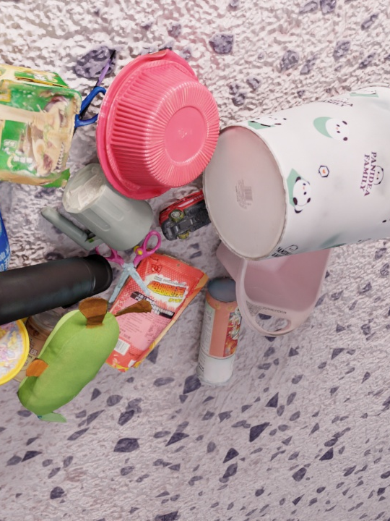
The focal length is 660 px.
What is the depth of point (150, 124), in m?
0.813
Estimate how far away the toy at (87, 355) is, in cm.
96.8
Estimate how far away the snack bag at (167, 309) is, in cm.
108.8
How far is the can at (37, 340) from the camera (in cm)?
102.7
